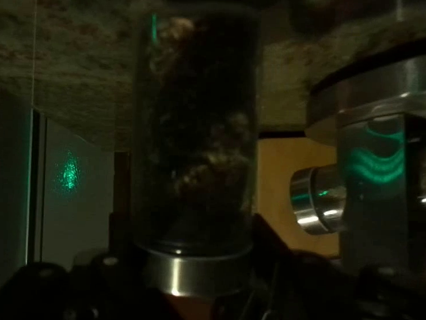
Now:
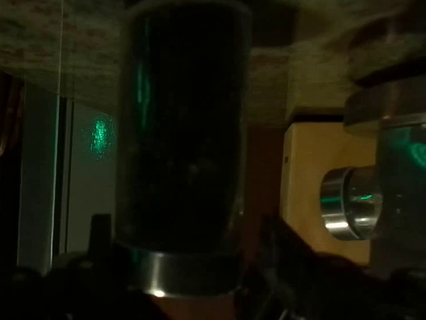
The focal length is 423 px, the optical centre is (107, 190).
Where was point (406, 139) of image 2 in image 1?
[361, 133]
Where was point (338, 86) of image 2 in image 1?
[298, 94]
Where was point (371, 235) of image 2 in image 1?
[338, 227]
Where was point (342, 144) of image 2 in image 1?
[303, 157]
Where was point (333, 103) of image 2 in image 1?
[291, 117]
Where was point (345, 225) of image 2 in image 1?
[315, 219]
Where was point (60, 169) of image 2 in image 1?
[34, 198]
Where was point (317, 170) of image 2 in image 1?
[282, 182]
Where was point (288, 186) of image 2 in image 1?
[256, 198]
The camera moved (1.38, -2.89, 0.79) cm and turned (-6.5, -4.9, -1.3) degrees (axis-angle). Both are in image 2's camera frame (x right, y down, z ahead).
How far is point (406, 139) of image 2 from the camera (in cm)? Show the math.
In image 1: (361, 133)
Lens distortion: small
Without the rotation = (361, 133) rotated by (6.5, 4.9, 1.3) degrees = (421, 85)
Parallax in y = 85 − 139 = -54 px
Pixels from centre = 85 − 190 = -105 px
Depth = (focal length × move down − pixels from centre × move ahead) ÷ parallax = (423 × (-2.89) − (-105) × 0.79) ÷ (-54) = (-1222.47 − (-82.95)) ÷ (-54) = -1139.52 ÷ (-54) = 21.1 cm
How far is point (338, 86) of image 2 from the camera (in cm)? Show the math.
In image 1: (298, 94)
Lens distortion: small
Without the rotation = (298, 94) rotated by (6.5, 4.9, 1.3) degrees = (354, 42)
Parallax in y = 42 − 86 = -44 px
Pixels from centre = 42 − 190 = -148 px
Depth = (focal length × move down − pixels from centre × move ahead) ÷ parallax = (423 × (-2.89) − (-148) × 0.79) ÷ (-44) = (-1222.47 − (-116.92)) ÷ (-44) = -1105.55 ÷ (-44) = 25.1 cm
